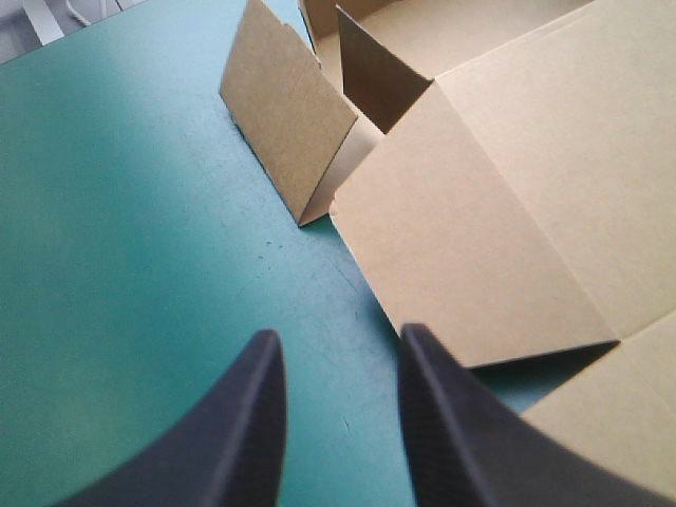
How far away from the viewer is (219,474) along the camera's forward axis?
6.5cm

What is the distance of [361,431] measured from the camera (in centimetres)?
30.1

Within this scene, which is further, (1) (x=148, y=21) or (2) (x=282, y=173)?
(1) (x=148, y=21)

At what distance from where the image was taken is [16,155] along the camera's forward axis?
1.711 ft

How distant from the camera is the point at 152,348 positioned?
0.361 meters

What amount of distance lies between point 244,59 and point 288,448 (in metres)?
0.320

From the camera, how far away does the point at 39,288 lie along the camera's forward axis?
1.354ft

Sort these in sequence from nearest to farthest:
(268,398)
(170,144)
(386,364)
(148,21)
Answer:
(268,398), (386,364), (170,144), (148,21)

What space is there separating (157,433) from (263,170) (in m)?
0.219

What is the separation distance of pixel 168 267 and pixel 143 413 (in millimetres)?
110

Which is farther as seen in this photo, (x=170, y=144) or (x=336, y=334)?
(x=170, y=144)

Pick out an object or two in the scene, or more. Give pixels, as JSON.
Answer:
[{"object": "lid", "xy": [506, 211]}]

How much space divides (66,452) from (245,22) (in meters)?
0.354

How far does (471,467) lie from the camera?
0.215 ft

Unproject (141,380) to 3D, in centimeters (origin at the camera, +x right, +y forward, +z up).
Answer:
(-12.7, 34.7, -10.1)

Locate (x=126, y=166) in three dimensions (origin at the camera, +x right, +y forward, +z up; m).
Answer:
(-0.190, 0.481, 0.056)

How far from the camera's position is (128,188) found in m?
0.463

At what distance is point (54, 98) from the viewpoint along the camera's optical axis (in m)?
0.570
